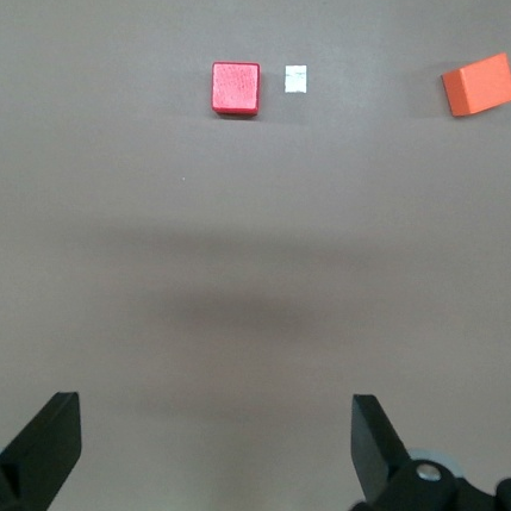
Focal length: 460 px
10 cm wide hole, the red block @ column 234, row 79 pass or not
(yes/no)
Yes.
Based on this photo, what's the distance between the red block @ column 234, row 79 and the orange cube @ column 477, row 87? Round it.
They're about 25 cm apart.
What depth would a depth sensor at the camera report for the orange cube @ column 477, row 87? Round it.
48 cm.
